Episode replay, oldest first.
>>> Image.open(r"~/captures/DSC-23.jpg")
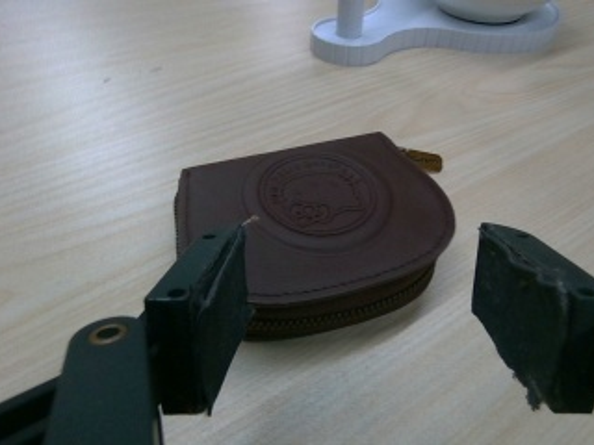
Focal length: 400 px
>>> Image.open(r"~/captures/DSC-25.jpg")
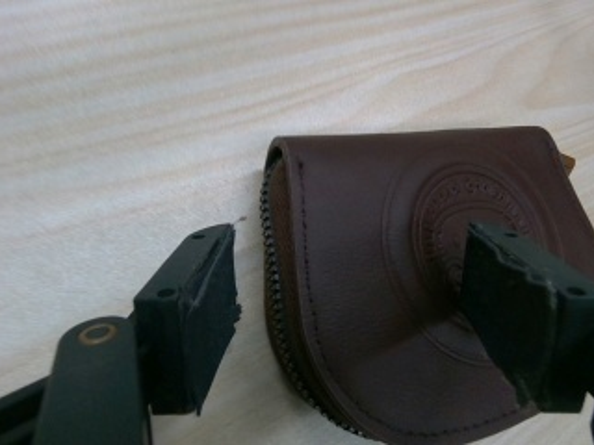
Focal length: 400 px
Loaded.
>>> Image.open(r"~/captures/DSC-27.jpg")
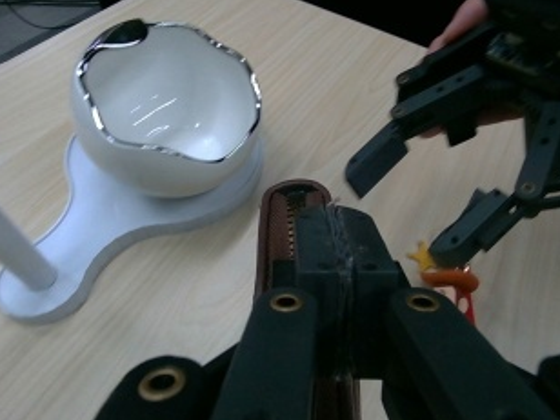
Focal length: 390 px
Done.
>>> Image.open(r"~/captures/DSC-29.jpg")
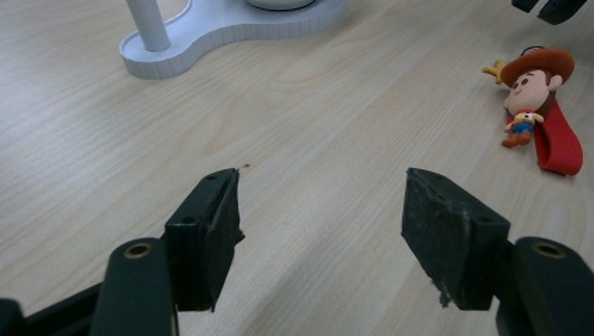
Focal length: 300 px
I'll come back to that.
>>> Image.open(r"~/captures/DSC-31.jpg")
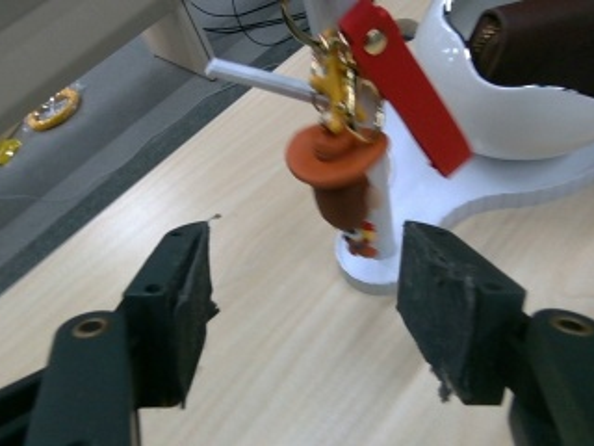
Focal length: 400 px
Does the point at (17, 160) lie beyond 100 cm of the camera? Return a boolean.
true

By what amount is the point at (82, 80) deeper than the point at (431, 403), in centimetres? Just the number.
210.8

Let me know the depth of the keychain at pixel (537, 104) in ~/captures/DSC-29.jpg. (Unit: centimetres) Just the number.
19.5

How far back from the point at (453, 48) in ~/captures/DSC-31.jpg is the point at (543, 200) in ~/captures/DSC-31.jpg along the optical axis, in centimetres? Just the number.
4.1

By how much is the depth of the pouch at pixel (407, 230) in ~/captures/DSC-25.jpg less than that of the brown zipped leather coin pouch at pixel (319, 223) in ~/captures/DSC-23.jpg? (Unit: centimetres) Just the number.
6.3

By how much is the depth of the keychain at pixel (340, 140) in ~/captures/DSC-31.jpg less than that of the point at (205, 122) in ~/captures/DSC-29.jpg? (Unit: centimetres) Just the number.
3.7

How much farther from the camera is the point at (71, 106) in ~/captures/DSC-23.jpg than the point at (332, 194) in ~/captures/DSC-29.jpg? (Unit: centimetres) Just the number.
7.4

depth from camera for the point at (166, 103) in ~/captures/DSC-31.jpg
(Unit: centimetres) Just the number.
191.0

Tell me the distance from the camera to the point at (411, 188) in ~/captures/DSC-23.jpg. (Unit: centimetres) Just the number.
16.9

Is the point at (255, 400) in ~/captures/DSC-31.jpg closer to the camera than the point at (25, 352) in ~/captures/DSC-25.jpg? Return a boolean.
false

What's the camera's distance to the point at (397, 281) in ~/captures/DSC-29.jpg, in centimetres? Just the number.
14.0

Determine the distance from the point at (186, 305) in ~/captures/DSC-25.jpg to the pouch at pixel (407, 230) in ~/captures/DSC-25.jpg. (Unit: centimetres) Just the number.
5.1

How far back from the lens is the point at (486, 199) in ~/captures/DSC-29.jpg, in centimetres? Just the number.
17.0

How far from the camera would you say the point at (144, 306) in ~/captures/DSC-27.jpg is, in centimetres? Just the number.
27.7

